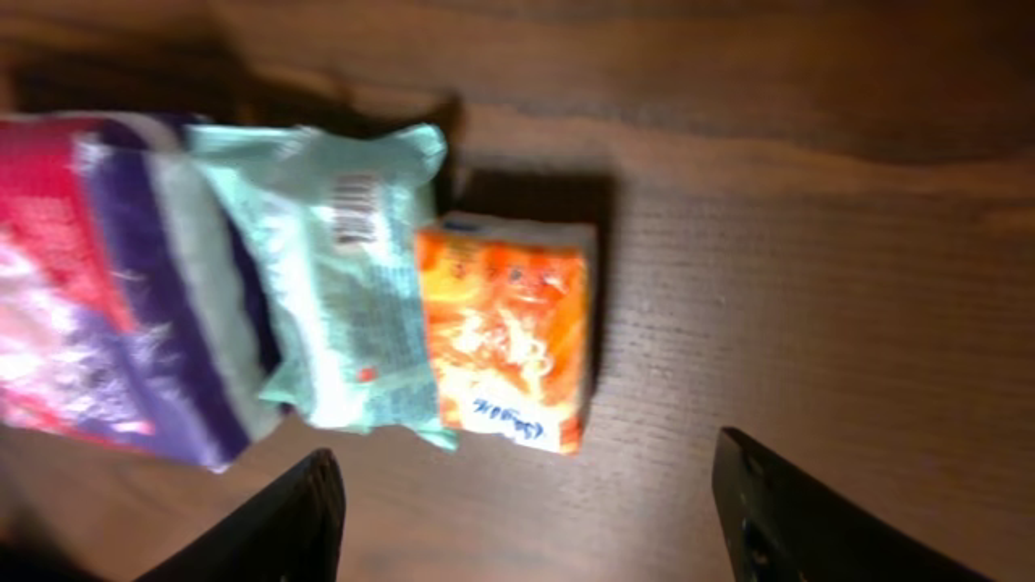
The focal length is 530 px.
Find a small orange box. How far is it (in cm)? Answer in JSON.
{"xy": [505, 330], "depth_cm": 15.2}
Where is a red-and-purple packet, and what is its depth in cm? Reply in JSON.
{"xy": [97, 291], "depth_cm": 16.5}
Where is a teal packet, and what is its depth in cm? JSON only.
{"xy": [348, 275], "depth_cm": 16.4}
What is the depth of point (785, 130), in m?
0.132
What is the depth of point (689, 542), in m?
0.203
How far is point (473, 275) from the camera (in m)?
0.148
